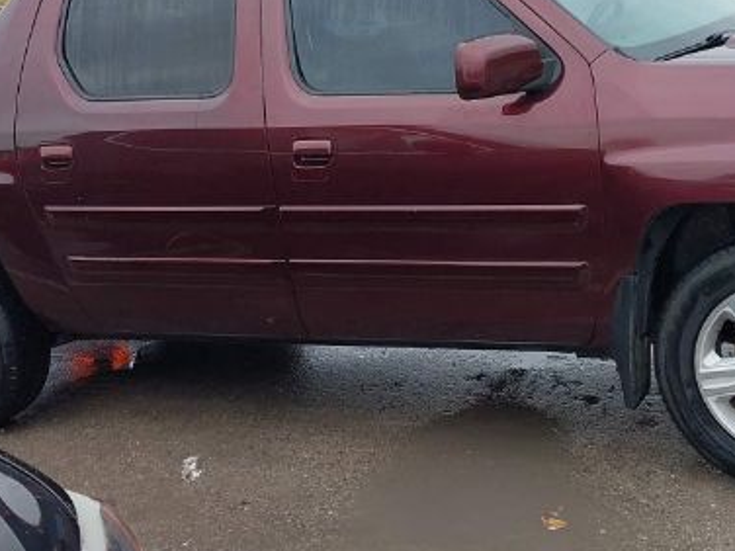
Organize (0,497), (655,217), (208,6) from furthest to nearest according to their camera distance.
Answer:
(208,6), (655,217), (0,497)

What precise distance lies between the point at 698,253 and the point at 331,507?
143 cm

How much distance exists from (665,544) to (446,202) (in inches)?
47.7

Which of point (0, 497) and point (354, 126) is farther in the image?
point (354, 126)

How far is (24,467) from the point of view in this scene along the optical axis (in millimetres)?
2344

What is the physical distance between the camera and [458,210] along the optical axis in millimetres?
3867

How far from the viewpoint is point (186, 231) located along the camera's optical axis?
435 cm

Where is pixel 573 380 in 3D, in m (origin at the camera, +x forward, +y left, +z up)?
(4.87, -0.81, -0.41)

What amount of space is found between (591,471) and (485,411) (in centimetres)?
70

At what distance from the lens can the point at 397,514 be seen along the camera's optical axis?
3952mm

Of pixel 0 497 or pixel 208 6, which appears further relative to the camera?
pixel 208 6

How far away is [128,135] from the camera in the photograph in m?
4.33

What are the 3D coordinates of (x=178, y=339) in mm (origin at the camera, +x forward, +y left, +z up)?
(4689, 697, -231)

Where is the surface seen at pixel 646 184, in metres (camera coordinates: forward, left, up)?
(3.58, -0.82, 0.27)

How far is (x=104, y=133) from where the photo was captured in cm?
438

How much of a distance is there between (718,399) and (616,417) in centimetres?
78

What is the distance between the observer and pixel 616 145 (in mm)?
3612

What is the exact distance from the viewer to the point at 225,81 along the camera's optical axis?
4194 mm

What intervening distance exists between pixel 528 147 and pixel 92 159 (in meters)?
1.62

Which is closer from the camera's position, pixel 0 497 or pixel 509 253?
pixel 0 497

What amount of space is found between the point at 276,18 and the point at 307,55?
0.18m

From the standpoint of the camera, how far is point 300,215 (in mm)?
4116

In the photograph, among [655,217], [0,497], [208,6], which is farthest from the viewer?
[208,6]
